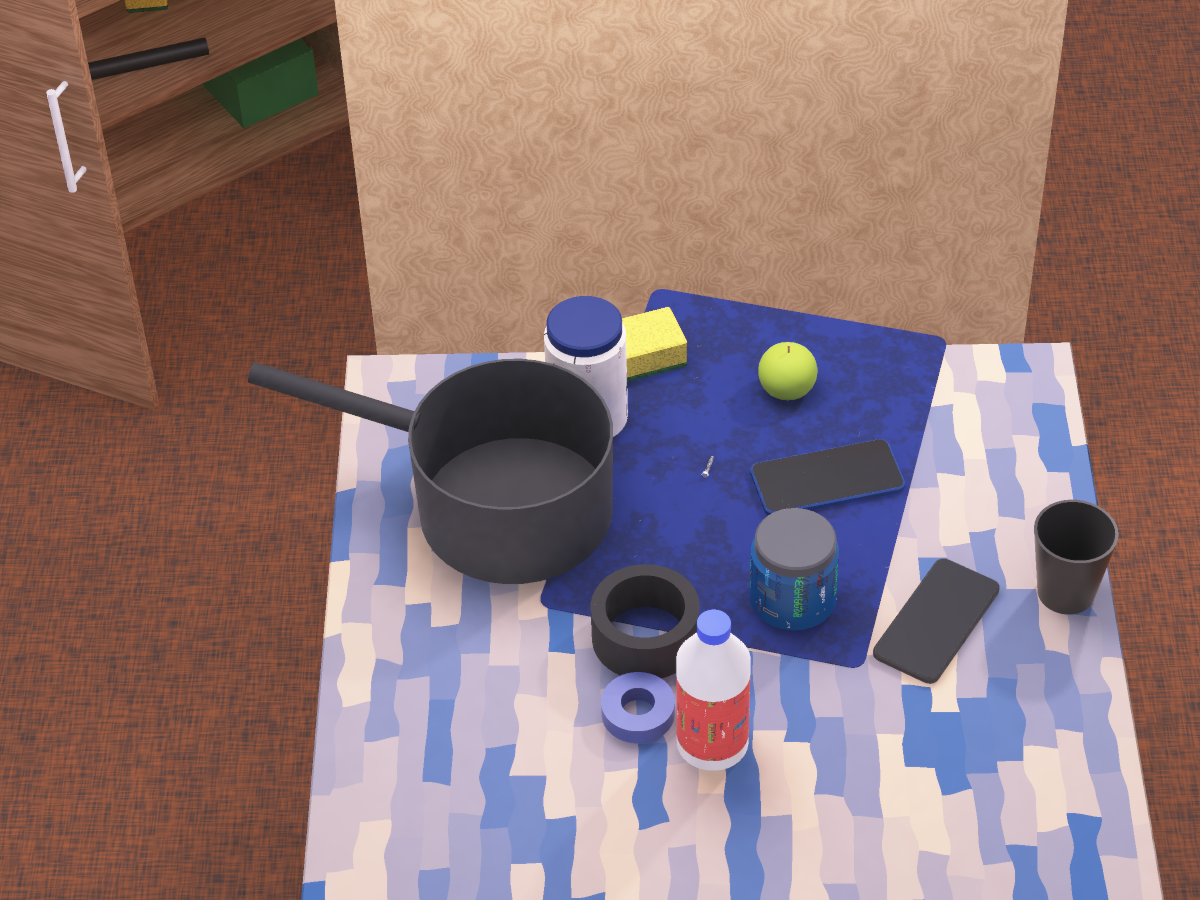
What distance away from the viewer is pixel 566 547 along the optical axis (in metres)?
2.644

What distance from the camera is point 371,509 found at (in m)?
2.734

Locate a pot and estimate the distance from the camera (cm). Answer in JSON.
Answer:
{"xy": [497, 462], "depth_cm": 276.6}

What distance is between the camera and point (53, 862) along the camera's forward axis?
3.202 m

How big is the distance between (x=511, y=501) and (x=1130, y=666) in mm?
999

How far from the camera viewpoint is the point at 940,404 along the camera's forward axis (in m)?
2.813

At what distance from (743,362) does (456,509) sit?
0.417 metres

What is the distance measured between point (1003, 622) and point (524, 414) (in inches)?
20.79

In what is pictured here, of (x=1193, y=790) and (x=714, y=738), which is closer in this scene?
(x=714, y=738)

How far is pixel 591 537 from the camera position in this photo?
2667 mm

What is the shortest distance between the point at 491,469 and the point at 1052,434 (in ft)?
1.887

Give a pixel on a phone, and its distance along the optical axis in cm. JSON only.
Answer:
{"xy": [828, 477], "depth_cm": 273.6}

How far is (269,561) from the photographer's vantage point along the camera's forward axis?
11.504ft

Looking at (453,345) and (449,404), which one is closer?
(449,404)

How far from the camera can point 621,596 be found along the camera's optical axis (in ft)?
8.581

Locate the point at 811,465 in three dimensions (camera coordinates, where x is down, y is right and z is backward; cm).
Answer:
(1.6, 21.4, -274.7)

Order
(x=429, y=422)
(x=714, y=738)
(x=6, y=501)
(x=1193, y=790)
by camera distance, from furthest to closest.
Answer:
(x=6, y=501) → (x=1193, y=790) → (x=429, y=422) → (x=714, y=738)

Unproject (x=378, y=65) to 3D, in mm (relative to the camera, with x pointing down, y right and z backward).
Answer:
(-422, -243, -2978)

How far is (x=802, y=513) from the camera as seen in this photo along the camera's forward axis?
8.500ft
